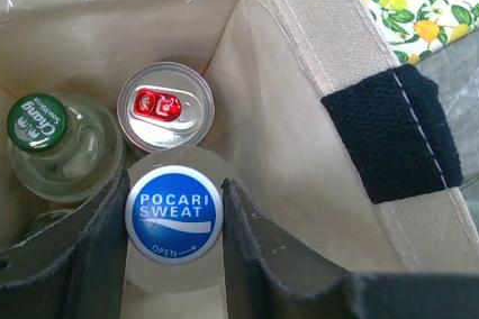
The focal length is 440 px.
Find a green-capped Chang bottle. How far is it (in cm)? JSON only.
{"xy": [66, 149], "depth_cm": 20.9}
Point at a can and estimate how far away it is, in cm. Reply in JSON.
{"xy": [166, 107], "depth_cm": 23.5}
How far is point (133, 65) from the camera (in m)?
0.25
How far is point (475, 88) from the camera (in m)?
0.40
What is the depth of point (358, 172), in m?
0.13
